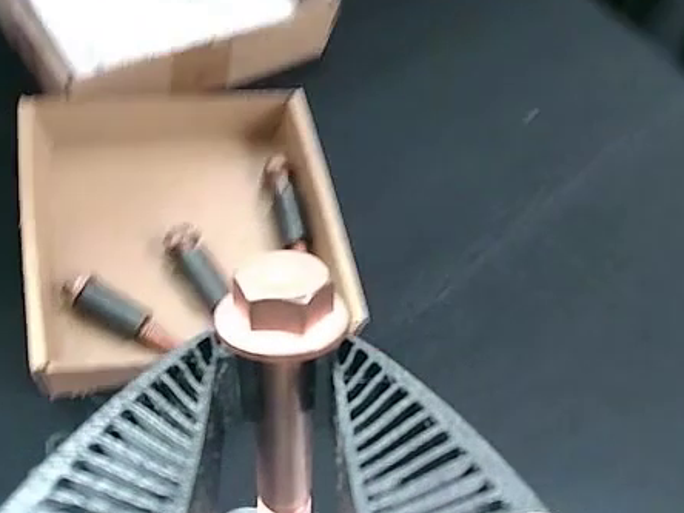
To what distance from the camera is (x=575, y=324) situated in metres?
0.452

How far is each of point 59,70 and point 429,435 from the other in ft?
1.299

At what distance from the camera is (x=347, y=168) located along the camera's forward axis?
465 millimetres

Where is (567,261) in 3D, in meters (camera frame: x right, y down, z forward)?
(0.154, 0.003, 0.478)

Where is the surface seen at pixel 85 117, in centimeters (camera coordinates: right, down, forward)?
(-15.9, -8.6, 43.3)

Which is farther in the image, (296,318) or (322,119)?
(322,119)

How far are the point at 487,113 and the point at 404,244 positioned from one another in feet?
0.491

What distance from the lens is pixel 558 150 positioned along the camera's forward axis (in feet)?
1.744

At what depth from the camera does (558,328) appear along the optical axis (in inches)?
17.61

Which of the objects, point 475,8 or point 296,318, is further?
point 475,8

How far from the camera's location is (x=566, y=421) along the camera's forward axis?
415 millimetres

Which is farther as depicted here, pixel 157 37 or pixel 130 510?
pixel 157 37

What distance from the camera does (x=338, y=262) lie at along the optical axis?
40.9 centimetres

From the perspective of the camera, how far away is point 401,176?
1.555ft

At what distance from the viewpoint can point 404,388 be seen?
0.110 m

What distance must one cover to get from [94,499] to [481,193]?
1.393 feet

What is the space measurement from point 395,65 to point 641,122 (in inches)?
8.43
